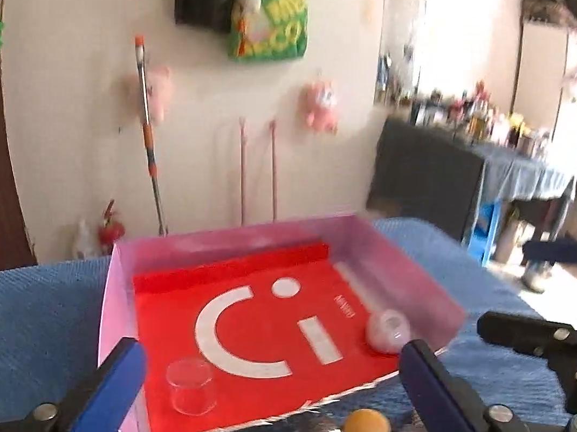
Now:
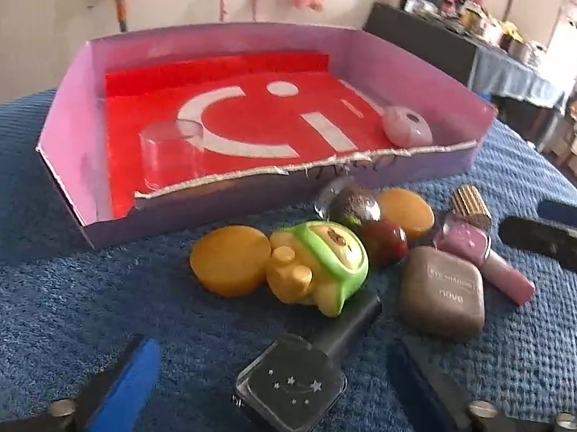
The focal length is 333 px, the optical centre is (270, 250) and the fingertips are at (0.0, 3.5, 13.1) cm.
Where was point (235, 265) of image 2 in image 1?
out of view
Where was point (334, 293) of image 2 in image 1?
out of view
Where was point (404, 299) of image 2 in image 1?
out of view
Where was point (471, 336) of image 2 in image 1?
out of view
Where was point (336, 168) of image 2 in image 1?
[308, 412]
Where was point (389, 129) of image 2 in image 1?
[371, 339]
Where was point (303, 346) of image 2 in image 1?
out of view
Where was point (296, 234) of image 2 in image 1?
out of view
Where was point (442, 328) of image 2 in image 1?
out of view
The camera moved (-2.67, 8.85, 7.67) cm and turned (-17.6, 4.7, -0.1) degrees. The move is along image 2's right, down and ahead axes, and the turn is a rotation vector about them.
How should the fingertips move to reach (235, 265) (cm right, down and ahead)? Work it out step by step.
Same point in image 1: out of view, so can't triangulate
Depth by eye ≈ 14.2 cm
Right of the camera = (x - centre x) · depth / focal length = (235 - 270) · 14.2 / 333 = -1.5 cm
Down from the camera = (y - centre y) · depth / focal length = (265 - 250) · 14.2 / 333 = 0.6 cm
From the fingertips = (right, down, depth) - fingertips = (-1.5, 0.6, 14.2) - (0.0, 3.5, 13.1) = (-1.5, -2.9, 1.1) cm
Between the fingers? no
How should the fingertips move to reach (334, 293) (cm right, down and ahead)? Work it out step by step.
Same point in image 1: out of view, so can't triangulate
Depth by eye ≈ 13.2 cm
Right of the camera = (x - centre x) · depth / focal length = (334 - 270) · 13.2 / 333 = 2.5 cm
Down from the camera = (y - centre y) · depth / focal length = (293 - 250) · 13.2 / 333 = 1.7 cm
From the fingertips = (right, down, depth) - fingertips = (2.5, 1.7, 13.2) - (0.0, 3.5, 13.1) = (2.5, -1.8, 0.1) cm
Between the fingers? maybe
